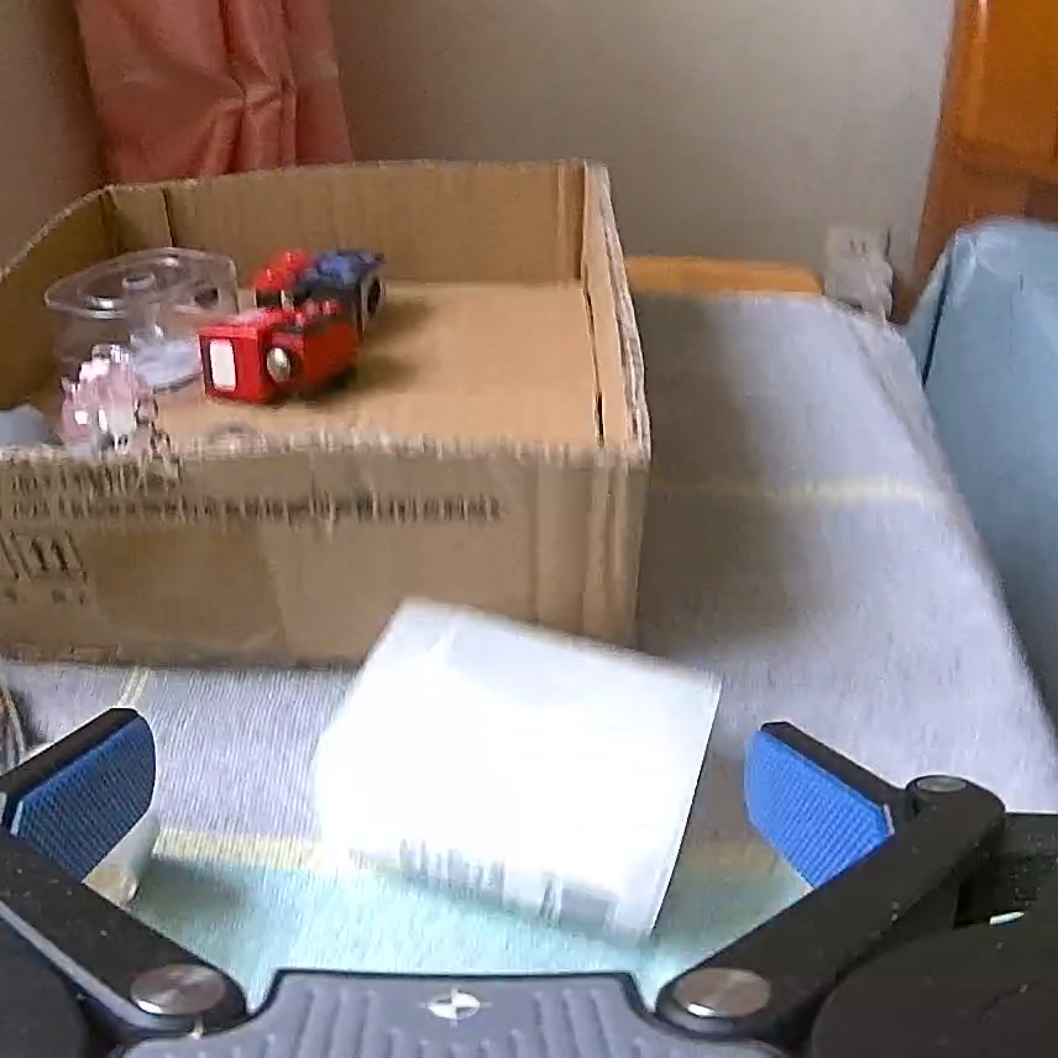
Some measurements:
Would you mind estimating how wide the white container at [495, 758] is in m? 0.082 m
How far from the camera would you say the white container at [495, 758] is in m? 0.200 m
